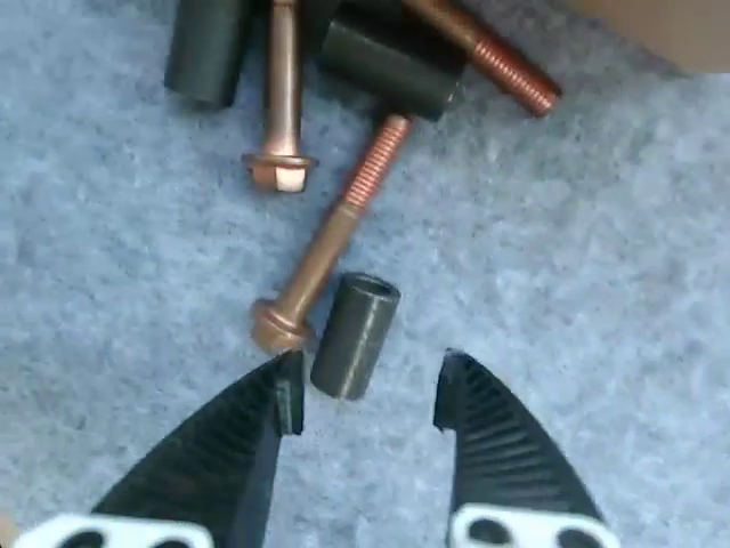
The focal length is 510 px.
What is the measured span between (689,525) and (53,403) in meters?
0.223

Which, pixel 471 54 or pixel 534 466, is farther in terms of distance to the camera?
pixel 471 54

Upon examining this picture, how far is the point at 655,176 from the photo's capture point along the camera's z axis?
0.146 m

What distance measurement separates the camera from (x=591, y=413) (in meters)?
0.167

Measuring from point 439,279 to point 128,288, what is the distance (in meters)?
0.098

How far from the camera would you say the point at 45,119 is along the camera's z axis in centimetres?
15.1

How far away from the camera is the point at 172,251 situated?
0.160m

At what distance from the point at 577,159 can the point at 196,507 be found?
12.8 centimetres

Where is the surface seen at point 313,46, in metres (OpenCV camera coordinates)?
(-0.017, -0.062, 0.140)

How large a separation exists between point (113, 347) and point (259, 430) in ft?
0.313

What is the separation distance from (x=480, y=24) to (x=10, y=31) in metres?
0.131

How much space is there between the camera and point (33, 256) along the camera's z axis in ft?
0.532

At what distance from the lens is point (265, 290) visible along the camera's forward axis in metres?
0.162

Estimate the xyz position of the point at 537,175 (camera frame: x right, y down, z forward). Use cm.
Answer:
(4.7, -2.9, 14.9)

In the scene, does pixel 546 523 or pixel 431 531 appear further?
pixel 431 531

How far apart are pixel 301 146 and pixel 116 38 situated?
5.9 cm

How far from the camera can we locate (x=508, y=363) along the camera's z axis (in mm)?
164

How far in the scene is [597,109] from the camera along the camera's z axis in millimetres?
143

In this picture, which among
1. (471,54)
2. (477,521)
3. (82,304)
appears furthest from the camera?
(82,304)

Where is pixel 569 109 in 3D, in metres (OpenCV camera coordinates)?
(0.054, -0.046, 0.144)

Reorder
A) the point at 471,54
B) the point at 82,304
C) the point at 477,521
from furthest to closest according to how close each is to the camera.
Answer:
the point at 82,304 → the point at 471,54 → the point at 477,521

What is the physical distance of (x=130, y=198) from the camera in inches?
6.15

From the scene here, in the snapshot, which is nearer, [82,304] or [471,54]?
[471,54]
